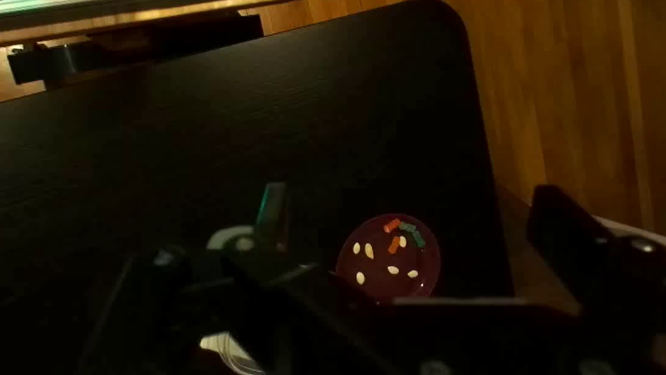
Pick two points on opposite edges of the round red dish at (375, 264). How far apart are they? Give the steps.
Real span ≈ 18.4 cm
Edges: (336, 263), (440, 251)
Span in pixels = sqrt((440 - 336)^2 + (263 - 251)^2) = 105 px
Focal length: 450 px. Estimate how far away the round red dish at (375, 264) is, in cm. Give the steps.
Distance = focal length * real span / span in pixels = 450 * 18.4 / 105 = 78.9 cm
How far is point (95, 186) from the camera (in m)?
0.608
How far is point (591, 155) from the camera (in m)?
1.876
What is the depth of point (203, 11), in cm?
62.0
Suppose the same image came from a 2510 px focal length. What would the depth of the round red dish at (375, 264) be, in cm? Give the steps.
Distance = focal length * real span / span in pixels = 2510 * 18.4 / 105 = 439.8 cm
